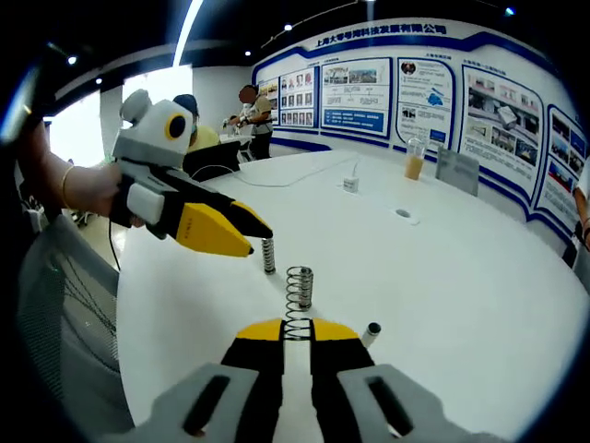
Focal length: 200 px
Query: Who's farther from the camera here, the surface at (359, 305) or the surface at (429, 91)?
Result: I'd go with the surface at (429, 91).
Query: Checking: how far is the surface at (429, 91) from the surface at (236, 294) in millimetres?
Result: It's about 2292 mm.
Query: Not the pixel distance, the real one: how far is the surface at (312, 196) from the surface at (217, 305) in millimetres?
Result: Best guess: 363 mm.
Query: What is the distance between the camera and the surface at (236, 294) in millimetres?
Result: Estimated at 228 mm.
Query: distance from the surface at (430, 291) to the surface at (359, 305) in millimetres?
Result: About 117 mm, straight-line.
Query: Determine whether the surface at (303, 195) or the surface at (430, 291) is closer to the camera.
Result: That's the surface at (430, 291).
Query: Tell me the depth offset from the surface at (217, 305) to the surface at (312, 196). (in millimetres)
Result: Depth difference is 287 mm.
